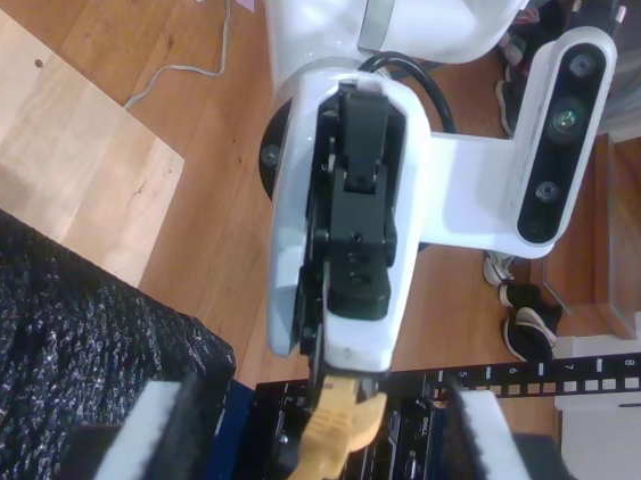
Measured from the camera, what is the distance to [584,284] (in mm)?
3165

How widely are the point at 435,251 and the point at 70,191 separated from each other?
2.21 metres

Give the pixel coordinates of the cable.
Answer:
[331,425]

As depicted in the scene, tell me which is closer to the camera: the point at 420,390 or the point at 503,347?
the point at 420,390

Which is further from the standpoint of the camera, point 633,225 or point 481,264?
point 633,225

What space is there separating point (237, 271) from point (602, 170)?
2.26m

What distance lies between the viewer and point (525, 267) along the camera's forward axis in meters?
3.32

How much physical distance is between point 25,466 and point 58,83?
0.35 metres

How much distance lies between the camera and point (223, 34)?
78.89 inches

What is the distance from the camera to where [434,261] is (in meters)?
2.73

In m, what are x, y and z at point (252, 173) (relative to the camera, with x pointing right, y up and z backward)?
(-0.197, 0.192, -2.000)

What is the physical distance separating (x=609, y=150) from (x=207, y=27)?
7.556ft

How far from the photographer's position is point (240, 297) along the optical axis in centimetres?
188.9

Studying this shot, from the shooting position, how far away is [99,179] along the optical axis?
0.67 m

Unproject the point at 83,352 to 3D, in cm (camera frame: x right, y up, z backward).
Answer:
(-17.6, -8.3, -51.8)

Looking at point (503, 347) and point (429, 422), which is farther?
point (503, 347)

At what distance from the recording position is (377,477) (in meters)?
0.56

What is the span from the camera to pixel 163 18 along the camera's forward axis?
183.9 centimetres
